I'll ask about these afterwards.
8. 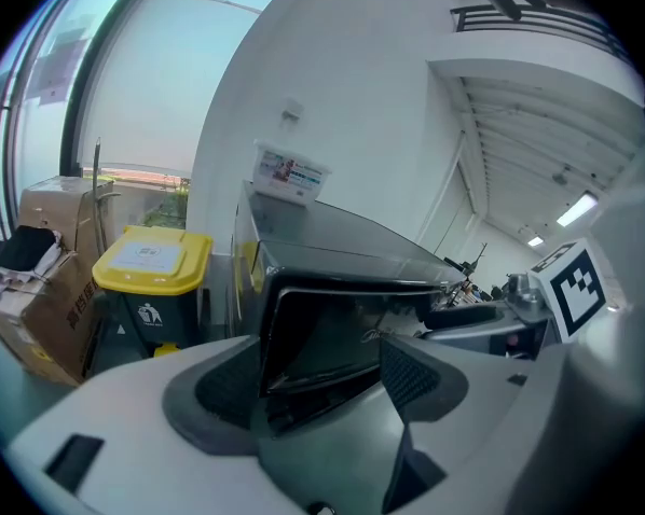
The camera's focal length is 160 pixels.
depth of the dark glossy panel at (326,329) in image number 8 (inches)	4
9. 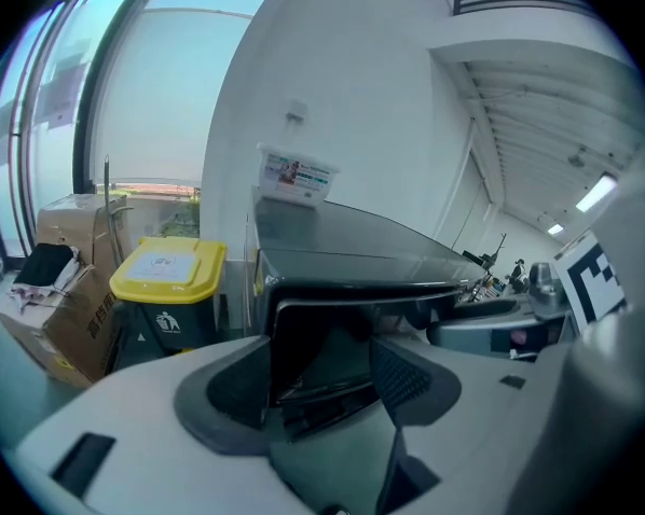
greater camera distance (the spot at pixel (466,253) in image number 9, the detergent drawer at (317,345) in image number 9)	spot at pixel (466,253) in image number 9
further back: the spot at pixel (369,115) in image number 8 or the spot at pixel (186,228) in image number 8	spot at pixel (369,115) in image number 8
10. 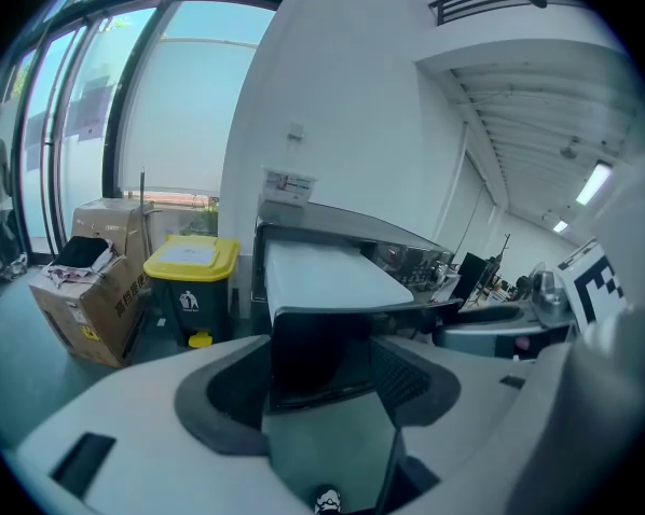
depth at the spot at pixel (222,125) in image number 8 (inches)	20
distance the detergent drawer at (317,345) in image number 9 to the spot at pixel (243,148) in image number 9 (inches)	32
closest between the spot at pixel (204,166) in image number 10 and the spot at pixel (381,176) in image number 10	spot at pixel (204,166) in image number 10
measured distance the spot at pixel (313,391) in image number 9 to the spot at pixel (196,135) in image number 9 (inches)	45
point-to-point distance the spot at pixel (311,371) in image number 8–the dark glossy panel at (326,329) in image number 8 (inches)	2
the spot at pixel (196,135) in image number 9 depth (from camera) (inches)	24
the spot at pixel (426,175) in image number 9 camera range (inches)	49
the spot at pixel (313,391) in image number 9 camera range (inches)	4
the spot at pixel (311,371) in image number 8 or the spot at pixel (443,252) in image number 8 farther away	spot at pixel (443,252) in image number 8
